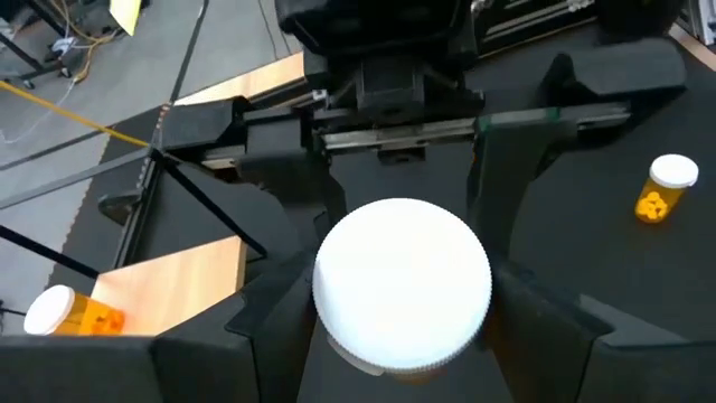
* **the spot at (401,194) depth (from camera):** 405 millimetres
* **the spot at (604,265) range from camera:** 299 millimetres
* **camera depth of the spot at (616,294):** 284 millimetres
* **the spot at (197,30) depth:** 3084 millimetres
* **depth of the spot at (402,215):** 97 millimetres
